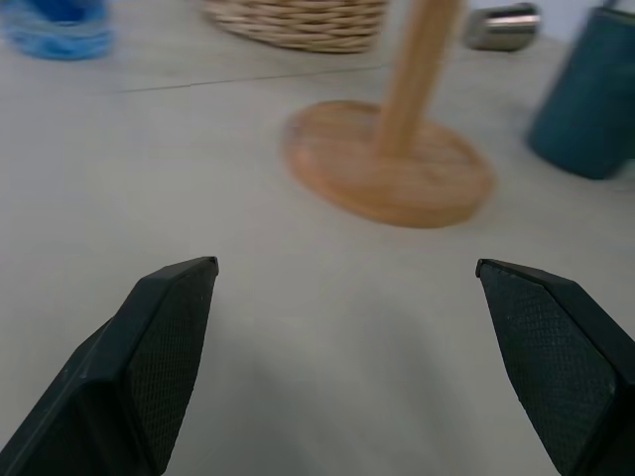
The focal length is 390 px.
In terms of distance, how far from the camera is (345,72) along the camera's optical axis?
34.0 centimetres

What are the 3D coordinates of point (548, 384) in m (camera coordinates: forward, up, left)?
(0.073, -0.027, -0.043)

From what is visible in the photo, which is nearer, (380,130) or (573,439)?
(573,439)

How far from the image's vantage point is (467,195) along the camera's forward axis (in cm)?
21.2

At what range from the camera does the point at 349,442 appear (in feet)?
0.362

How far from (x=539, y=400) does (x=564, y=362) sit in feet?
0.039

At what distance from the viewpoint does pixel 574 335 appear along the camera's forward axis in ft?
0.216

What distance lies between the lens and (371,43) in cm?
38.4

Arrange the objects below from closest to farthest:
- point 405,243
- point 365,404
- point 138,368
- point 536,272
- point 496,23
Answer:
point 138,368 < point 536,272 < point 365,404 < point 405,243 < point 496,23

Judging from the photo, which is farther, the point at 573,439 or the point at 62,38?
the point at 62,38

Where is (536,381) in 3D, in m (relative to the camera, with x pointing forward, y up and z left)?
(0.077, -0.028, -0.043)

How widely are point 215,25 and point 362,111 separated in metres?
0.211

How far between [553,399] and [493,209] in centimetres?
16.6

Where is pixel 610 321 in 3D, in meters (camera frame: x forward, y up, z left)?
(0.067, -0.014, -0.051)

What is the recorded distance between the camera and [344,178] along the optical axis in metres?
0.210

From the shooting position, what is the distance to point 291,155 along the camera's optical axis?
23.2 cm

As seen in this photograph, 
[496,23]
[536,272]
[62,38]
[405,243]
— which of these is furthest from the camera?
[496,23]

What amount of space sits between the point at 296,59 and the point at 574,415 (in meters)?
0.348

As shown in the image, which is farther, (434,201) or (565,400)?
(434,201)

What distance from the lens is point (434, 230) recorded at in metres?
0.200

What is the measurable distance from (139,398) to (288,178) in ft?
0.544

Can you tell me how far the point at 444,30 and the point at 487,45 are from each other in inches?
13.87

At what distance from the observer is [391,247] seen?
0.185 metres
